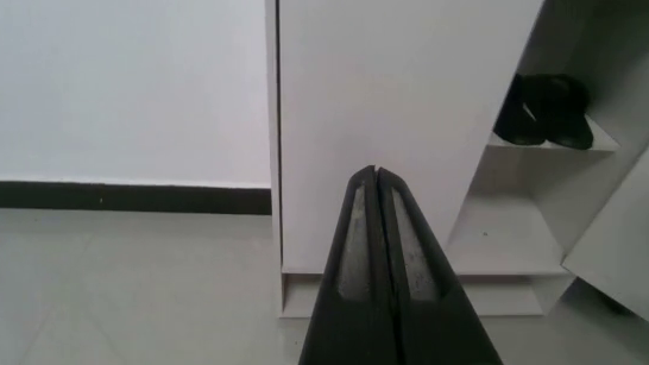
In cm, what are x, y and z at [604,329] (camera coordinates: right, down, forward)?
(54.8, 28.9, 71.6)

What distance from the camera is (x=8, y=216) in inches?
32.91

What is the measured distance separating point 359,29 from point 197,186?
57.8 centimetres

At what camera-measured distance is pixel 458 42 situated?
37.4cm

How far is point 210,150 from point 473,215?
526 mm

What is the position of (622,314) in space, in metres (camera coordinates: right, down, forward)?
(0.601, 0.266, 0.736)

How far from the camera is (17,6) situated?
0.618 meters

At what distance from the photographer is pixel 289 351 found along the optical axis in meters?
0.647

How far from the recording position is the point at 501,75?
399 mm

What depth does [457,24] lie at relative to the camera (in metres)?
0.363

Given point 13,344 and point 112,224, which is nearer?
point 13,344

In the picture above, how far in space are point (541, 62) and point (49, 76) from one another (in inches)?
33.79

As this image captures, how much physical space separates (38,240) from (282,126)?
67.3 cm

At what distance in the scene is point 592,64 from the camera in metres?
0.621

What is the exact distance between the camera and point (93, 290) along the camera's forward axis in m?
0.717

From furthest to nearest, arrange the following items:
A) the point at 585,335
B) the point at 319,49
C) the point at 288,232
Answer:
the point at 585,335 > the point at 288,232 > the point at 319,49

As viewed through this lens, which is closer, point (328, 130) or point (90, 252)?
point (328, 130)

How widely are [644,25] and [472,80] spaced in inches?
13.19

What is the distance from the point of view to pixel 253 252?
79.5 cm

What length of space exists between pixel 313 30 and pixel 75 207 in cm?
74.3

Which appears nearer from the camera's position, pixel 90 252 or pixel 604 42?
pixel 604 42

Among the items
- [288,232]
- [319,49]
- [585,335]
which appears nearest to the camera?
[319,49]

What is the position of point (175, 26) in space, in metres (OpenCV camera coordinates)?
(-0.236, -0.246, 0.635)
